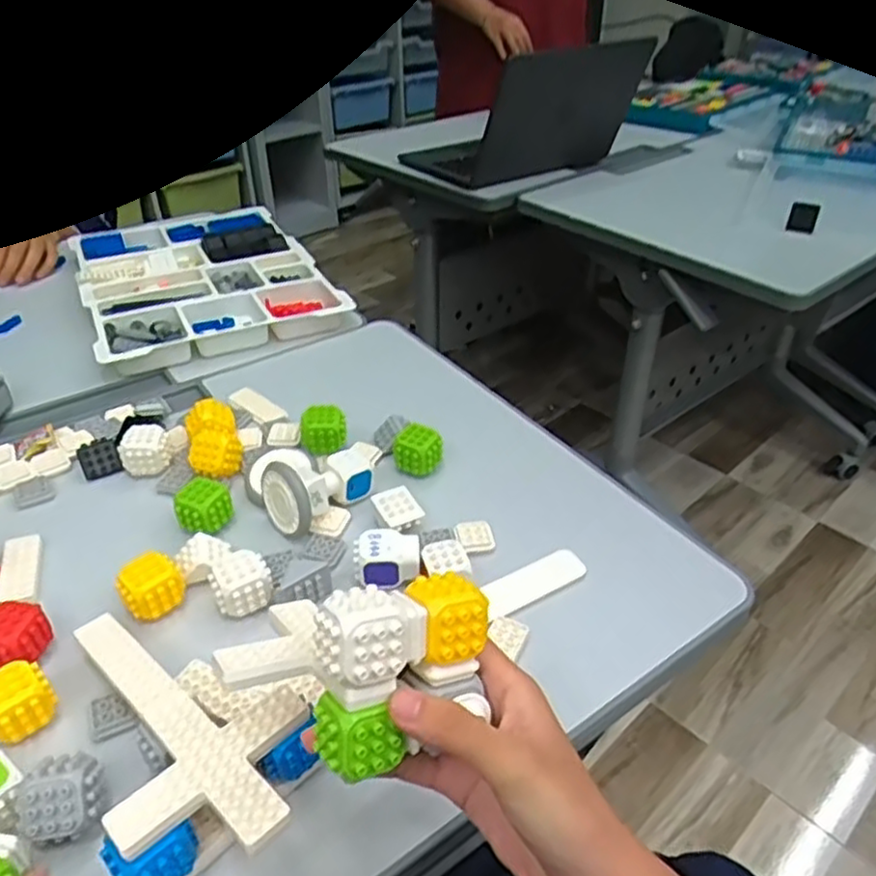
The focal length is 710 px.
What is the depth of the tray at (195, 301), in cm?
87.4
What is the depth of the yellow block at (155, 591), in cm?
47.6
